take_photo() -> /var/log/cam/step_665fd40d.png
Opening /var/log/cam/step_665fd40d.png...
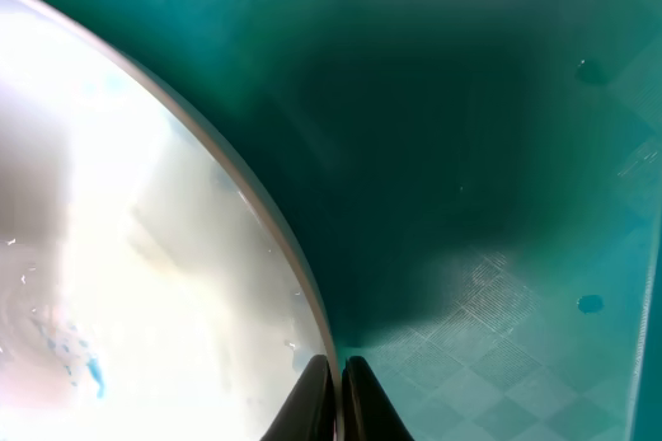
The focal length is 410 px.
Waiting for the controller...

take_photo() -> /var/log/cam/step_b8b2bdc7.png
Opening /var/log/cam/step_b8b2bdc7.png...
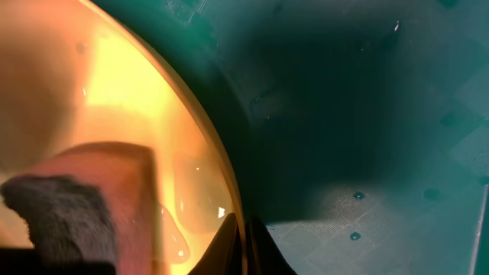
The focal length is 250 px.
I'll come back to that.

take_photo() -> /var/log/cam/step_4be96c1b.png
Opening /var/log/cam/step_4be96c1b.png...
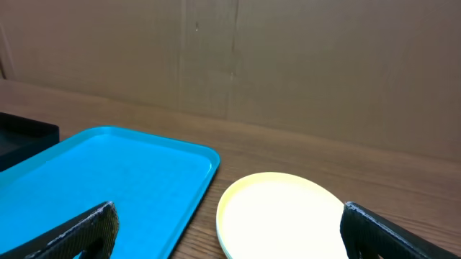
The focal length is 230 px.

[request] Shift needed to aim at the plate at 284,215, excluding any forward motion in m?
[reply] 0.079 m to the right / 0.183 m down
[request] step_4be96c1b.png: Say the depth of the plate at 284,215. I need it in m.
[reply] 0.337 m
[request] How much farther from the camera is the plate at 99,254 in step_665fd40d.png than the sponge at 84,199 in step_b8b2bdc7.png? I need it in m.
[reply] 0.025 m
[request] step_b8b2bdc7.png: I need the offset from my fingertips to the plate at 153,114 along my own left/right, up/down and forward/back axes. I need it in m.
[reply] 0.033 m to the left / 0.040 m up / 0.015 m forward
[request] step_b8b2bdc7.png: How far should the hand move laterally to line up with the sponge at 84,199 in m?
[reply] 0.052 m to the left
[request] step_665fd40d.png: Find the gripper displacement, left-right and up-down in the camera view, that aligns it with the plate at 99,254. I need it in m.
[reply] 0.062 m to the left / 0.020 m up
